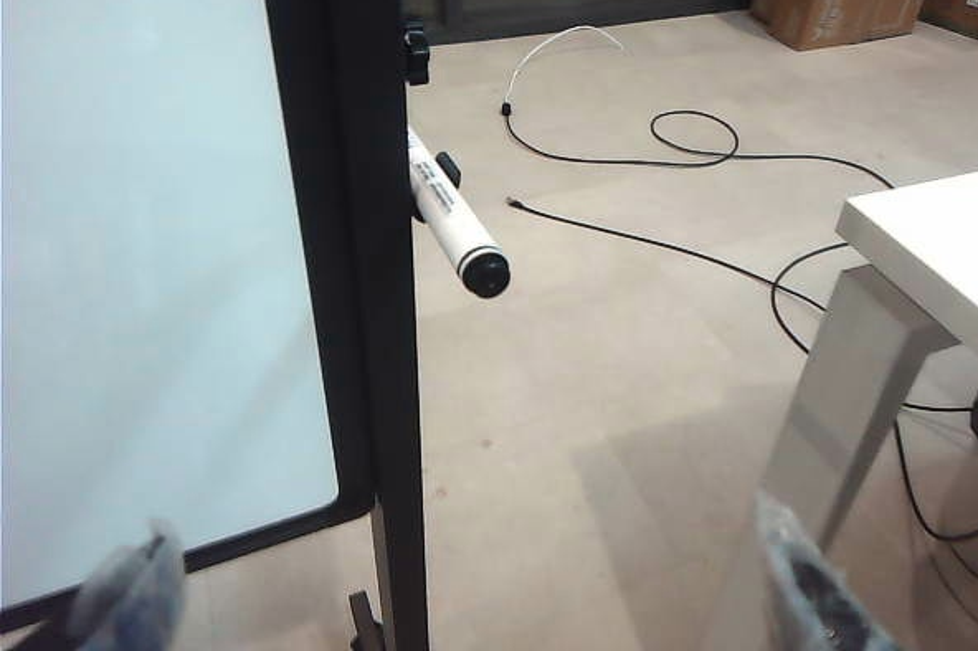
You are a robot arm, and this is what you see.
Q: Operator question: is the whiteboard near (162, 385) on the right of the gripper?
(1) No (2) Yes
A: 1
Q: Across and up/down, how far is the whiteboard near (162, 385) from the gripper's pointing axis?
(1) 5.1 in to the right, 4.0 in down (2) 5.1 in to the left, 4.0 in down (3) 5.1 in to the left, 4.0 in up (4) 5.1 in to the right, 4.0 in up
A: 2
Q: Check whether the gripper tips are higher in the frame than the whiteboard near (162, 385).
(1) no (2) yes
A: 1
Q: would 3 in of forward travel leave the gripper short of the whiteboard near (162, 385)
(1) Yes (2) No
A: 1
